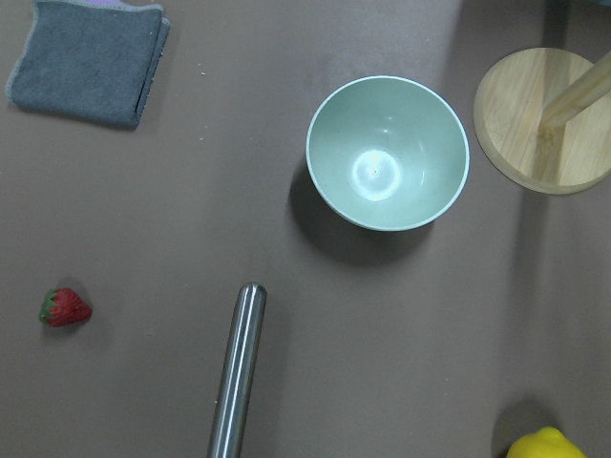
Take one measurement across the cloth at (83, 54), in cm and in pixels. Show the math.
Physical size ≈ 12.5 cm
Edges: (26, 44), (155, 68)
Size in pixels = √((155 - 26)² + (68 - 44)²) = 131 px
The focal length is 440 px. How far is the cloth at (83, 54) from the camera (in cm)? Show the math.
Distance = focal length · physical size / size in pixels = 440 · 12.5 / 131 = 42.0 cm
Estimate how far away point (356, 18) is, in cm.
44.9
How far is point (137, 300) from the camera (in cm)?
38.0
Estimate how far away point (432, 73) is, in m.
0.44
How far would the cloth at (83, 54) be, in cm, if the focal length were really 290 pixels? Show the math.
Distance = focal length · physical size / size in pixels = 290 · 12.5 / 131 = 27.7 cm
